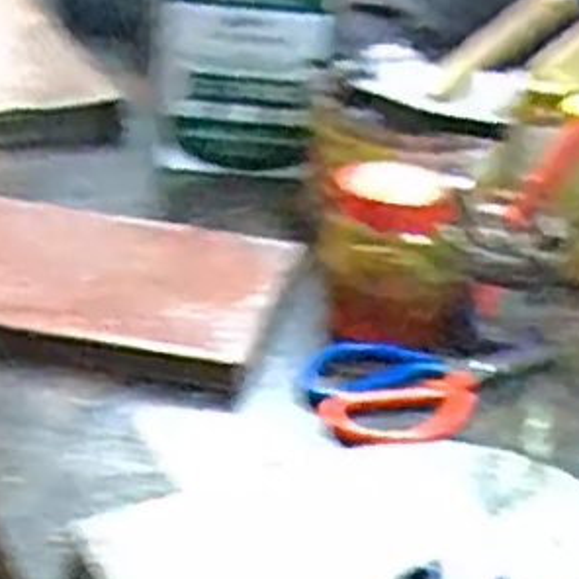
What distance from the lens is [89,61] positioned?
1266mm

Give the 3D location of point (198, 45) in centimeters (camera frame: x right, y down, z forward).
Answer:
(-7.4, -19.7, 95.2)

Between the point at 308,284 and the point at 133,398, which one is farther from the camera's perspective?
the point at 308,284

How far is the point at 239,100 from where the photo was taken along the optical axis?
981 millimetres

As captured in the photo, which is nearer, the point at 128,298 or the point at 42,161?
the point at 128,298

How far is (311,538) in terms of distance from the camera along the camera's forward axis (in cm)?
56.3

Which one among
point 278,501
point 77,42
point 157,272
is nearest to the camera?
point 278,501

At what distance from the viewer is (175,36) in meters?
0.953

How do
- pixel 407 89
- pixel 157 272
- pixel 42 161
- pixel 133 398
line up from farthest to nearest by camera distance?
pixel 42 161 → pixel 407 89 → pixel 157 272 → pixel 133 398

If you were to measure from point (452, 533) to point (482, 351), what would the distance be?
21.5 cm

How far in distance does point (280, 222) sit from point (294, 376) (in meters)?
0.323

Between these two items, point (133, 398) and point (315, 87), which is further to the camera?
point (315, 87)

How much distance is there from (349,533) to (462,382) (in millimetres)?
178

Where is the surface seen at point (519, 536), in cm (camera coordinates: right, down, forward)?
(11.6, 12.4, 55.9)

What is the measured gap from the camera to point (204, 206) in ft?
3.347

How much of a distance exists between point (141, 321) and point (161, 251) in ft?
0.275

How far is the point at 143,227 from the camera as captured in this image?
0.832m

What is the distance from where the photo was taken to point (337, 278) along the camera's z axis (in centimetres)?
78.8

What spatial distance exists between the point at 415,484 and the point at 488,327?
8.21 inches

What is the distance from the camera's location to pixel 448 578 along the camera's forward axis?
52.6 cm

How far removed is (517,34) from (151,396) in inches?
16.84

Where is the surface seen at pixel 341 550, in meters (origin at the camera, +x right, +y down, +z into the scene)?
(0.026, 0.130, 0.555)

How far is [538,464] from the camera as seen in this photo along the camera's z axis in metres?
0.621
